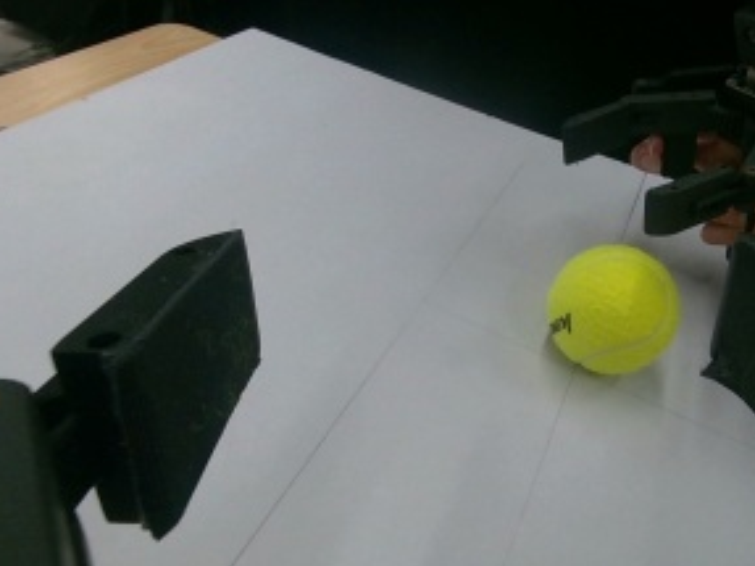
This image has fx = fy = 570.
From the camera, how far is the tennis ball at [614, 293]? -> I'd say 266 mm.
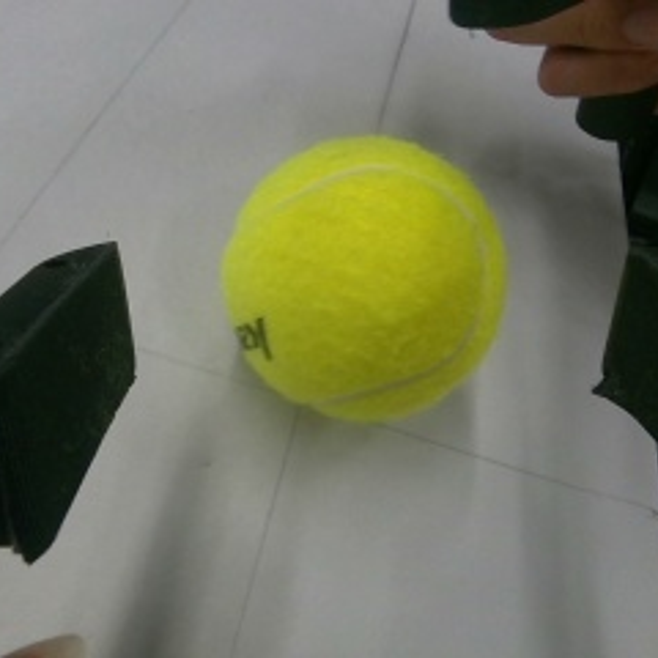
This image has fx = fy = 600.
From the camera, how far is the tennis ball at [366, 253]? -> I'd say 110 mm.
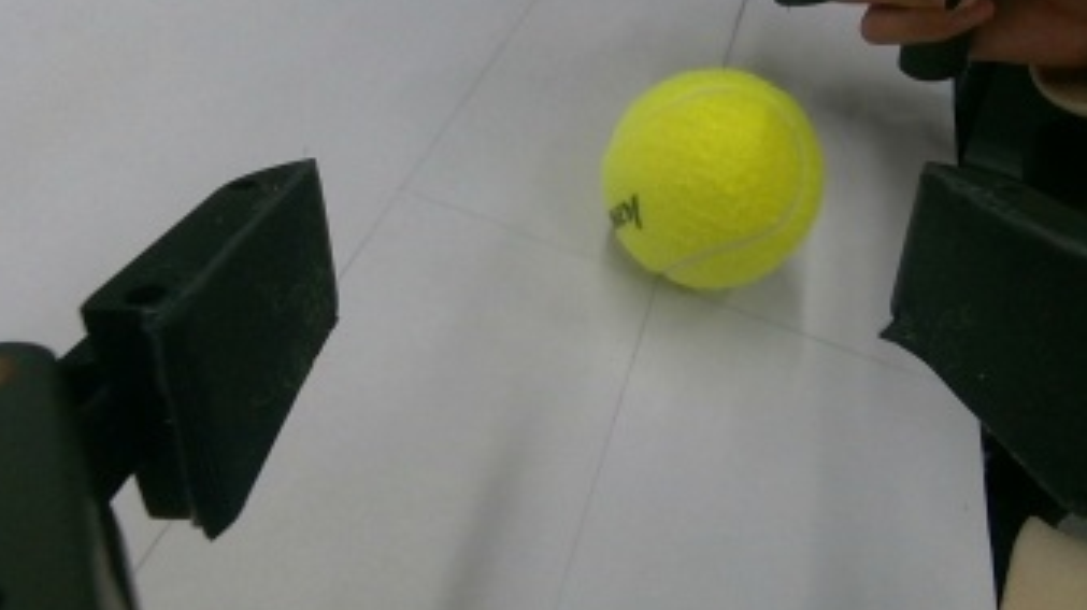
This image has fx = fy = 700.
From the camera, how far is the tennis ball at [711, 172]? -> I'd say 184 mm.
